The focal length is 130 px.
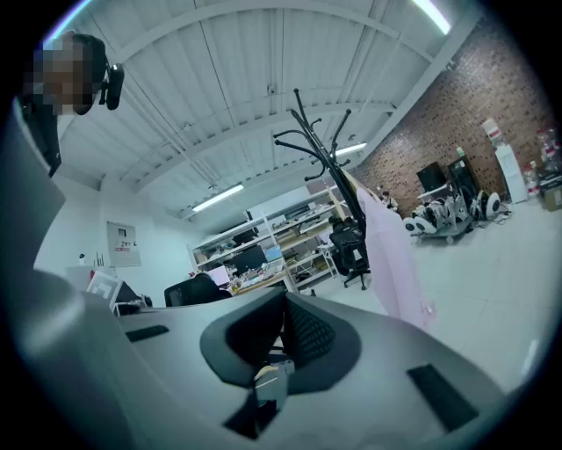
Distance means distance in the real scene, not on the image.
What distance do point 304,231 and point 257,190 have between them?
174.4 cm

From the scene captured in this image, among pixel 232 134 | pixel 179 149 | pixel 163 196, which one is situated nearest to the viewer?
pixel 179 149

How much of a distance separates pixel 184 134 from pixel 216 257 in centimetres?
249.3

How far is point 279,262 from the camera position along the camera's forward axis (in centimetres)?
208.2

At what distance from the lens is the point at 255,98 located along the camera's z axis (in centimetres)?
132.6

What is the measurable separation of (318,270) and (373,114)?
3.841 meters

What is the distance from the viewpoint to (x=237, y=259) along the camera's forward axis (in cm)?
239.1

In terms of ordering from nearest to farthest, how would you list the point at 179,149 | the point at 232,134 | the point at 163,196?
the point at 179,149, the point at 232,134, the point at 163,196

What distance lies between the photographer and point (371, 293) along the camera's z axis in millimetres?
1440

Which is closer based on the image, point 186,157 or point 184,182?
point 186,157

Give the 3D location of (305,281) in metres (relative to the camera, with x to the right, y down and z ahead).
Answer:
(0.501, 1.294, 2.693)

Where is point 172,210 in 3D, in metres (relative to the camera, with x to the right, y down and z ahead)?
(-2.647, -0.271, 2.676)

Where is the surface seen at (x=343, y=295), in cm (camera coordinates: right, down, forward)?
(93.2, 111.7, 174.2)

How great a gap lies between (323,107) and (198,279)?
2.745m

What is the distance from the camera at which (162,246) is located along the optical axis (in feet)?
6.532

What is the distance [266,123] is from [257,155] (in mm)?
835

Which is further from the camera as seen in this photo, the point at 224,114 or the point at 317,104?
the point at 317,104

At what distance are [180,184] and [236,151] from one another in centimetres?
126.3

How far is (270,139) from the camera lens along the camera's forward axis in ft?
7.097

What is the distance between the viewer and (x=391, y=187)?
10.207 feet

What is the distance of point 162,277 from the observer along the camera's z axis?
1707 mm

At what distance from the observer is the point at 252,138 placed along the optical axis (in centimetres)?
198.0

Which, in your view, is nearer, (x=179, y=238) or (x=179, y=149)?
(x=179, y=149)
